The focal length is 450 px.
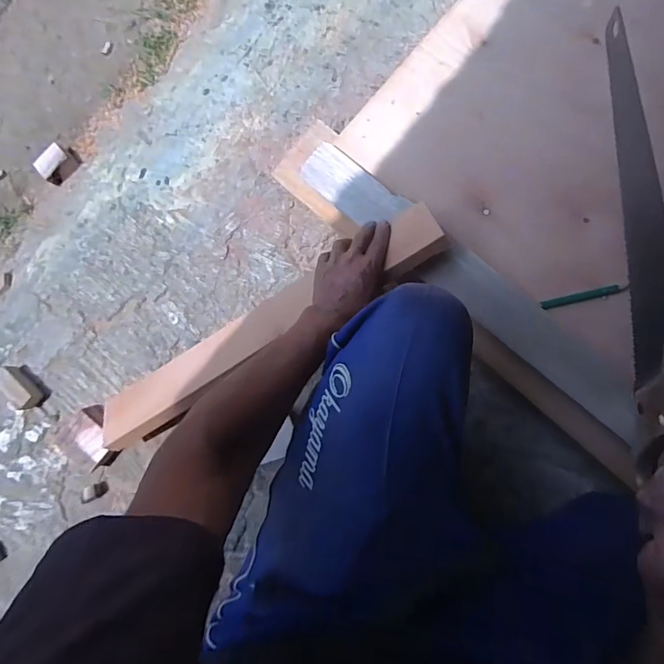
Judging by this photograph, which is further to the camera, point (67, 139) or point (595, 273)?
point (67, 139)

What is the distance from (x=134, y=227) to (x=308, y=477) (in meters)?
0.581

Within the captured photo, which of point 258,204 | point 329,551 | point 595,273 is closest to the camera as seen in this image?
point 329,551

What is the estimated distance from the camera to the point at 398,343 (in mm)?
436

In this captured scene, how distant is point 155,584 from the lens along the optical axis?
0.877 ft

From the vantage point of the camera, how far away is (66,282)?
33.16 inches

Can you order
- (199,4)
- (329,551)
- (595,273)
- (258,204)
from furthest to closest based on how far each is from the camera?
(199,4) > (258,204) > (595,273) > (329,551)

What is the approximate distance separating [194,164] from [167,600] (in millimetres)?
703

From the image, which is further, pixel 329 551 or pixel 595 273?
pixel 595 273

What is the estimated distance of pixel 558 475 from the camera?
2.276 feet

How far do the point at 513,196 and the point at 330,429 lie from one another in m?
0.461

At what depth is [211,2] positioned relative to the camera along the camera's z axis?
0.871 meters

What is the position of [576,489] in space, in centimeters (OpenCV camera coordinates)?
(38.0, 23.4, 68.0)

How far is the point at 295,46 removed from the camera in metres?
0.760

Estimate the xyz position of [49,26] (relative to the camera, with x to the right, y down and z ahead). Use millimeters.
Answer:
(-597, -665, 968)

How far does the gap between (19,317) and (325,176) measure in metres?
0.598

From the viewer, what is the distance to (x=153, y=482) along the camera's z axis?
0.375 meters

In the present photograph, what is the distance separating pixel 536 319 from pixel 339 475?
0.377 m

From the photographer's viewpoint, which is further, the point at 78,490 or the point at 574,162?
the point at 78,490

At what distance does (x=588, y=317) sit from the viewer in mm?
611

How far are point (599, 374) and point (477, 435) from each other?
0.703 feet

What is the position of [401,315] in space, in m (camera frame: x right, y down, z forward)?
(0.074, -0.020, 0.446)

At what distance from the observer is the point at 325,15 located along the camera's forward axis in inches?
29.40
